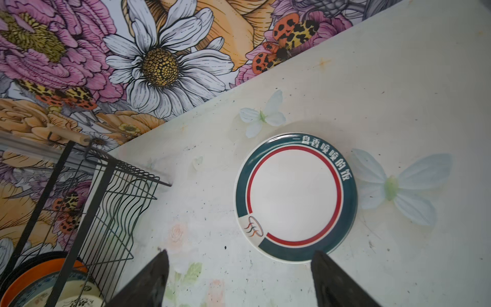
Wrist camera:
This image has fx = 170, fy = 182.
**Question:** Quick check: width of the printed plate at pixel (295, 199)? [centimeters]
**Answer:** 17.5

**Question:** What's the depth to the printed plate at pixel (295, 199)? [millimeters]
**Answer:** 263

